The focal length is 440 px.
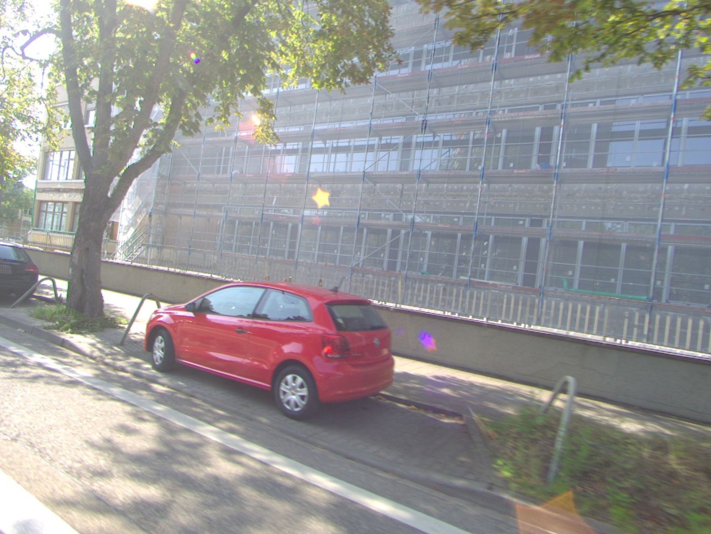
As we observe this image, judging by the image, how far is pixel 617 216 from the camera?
15.3 m

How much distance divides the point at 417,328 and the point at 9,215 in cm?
6886

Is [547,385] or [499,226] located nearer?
[547,385]

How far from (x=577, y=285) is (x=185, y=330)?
1416 cm

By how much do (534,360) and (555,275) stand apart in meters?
7.78

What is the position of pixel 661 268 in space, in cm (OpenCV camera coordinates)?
(923, 3, 1323)

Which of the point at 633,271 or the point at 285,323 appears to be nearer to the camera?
the point at 285,323

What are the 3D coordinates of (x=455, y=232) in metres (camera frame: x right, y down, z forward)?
(3.80, -1.26, 16.66)

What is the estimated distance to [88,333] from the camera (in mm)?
7650

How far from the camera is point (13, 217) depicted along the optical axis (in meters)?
59.0

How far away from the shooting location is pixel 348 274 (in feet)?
68.6

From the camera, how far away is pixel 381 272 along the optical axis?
59.9 feet

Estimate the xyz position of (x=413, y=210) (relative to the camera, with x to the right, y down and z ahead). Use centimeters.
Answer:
(234, -216, 1761)

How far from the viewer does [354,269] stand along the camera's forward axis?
1893 cm

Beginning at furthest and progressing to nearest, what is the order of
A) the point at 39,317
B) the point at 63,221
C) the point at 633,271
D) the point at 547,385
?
the point at 63,221, the point at 633,271, the point at 39,317, the point at 547,385

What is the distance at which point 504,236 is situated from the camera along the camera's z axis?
1565 cm

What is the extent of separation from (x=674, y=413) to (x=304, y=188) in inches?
738

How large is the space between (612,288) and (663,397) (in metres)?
7.77

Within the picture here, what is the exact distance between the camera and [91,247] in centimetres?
857

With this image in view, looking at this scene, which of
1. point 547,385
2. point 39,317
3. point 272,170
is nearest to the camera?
point 547,385

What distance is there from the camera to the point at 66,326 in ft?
25.2

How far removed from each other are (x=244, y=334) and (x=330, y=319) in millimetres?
1155
